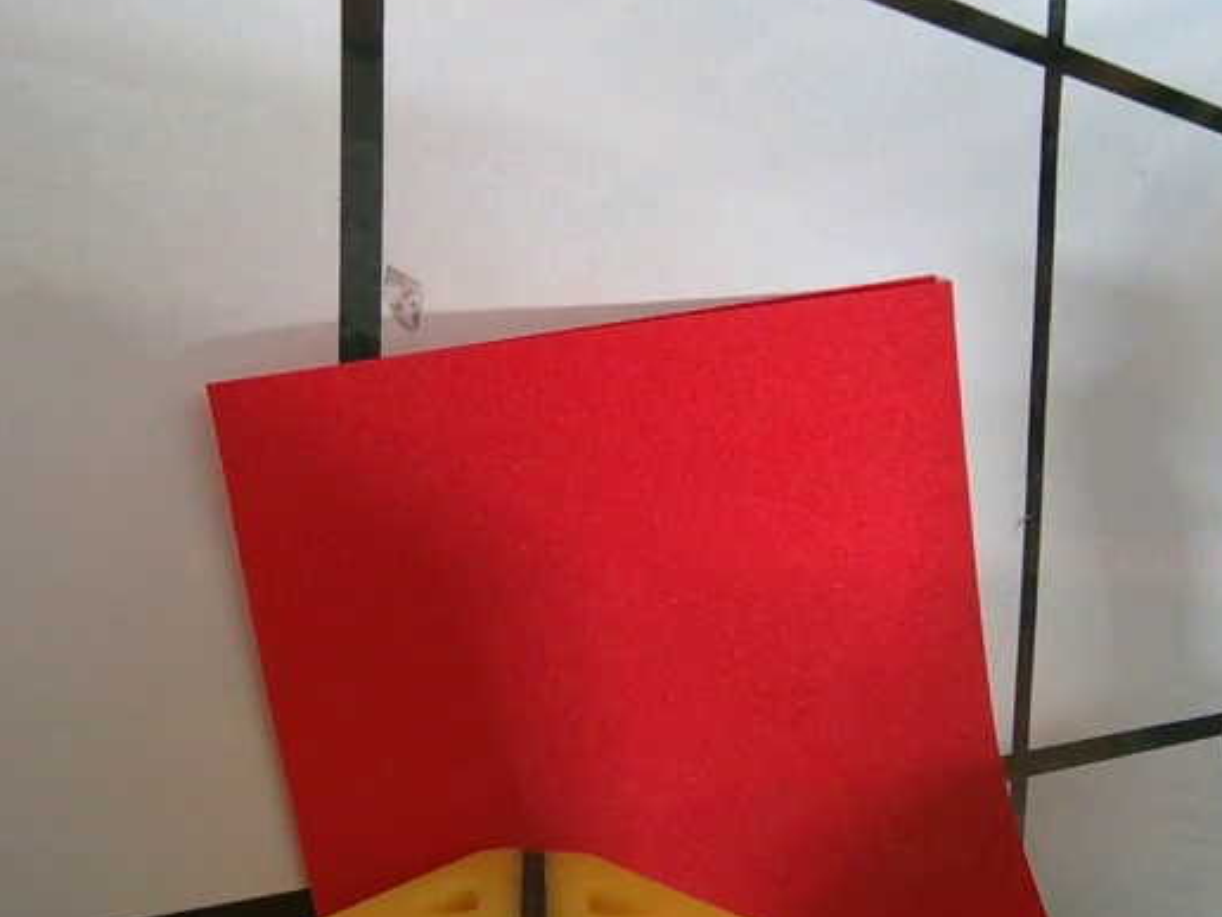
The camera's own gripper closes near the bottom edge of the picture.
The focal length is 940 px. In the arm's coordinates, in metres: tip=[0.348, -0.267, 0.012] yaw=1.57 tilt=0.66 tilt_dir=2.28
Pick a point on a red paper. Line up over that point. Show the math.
Red paper: at (624, 591)
Spot straight below the gripper: (522, 887)
Gap right in the picture ≈ 0.010 m
Gap up in the picture ≈ 0.030 m
Picture right, in the arm's axes = (cos(yaw), sin(yaw)) = (cos(1.57), sin(1.57)) = (0.001, 1.000)
Picture up, in the arm's axes = (-sin(yaw), cos(yaw)) = (-1.000, 0.001)
Move = gap right · picture right + gap up · picture up = 0.010 · (0.001, 1.000) + 0.030 · (-1.000, 0.001) = (-0.030, 0.010) m
New position = tip + move = (0.348, -0.267) + (-0.030, 0.010) = (0.318, -0.257) m
Distance to move = √((-0.030)² + 0.010²) = 0.032 m
Lined up before the move (within 0.02 m)? 0.032 ≥ 0.02, so no
